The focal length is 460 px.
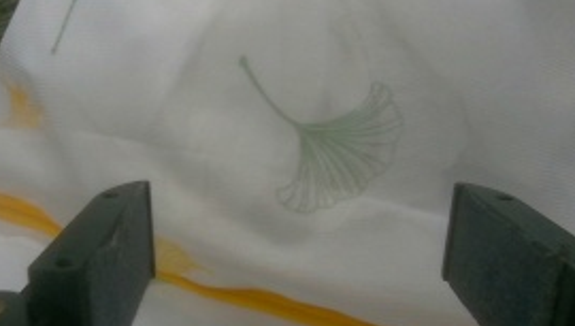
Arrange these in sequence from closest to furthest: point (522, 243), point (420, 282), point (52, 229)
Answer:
point (522, 243)
point (420, 282)
point (52, 229)

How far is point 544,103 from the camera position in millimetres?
164

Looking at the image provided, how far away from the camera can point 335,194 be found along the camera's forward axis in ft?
0.506

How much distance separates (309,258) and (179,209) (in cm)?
4.6

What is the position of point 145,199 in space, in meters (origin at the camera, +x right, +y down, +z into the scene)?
(-0.031, 0.008, 0.100)

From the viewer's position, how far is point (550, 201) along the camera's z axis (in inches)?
6.61

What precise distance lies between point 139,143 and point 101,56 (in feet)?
0.108

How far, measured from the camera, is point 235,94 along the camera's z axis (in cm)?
15.0

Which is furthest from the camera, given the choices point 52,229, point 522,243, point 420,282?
point 52,229

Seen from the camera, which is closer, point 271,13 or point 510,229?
point 510,229

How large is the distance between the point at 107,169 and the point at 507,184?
139mm

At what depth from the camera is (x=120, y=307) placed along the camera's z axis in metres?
0.077

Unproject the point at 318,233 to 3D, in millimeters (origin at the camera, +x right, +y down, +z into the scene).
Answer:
(10, 23, 152)

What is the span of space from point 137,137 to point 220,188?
0.108 ft

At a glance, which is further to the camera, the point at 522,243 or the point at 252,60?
the point at 252,60

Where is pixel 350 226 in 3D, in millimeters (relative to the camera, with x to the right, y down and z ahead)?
(20, 21, 154)

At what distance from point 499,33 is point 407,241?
75mm

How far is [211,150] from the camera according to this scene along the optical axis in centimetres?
15.0

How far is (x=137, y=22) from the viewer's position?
0.152 meters

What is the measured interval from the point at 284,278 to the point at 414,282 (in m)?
0.041

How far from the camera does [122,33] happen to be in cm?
15.3

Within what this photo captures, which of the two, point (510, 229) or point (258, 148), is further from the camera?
point (258, 148)

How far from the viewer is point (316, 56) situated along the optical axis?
152mm
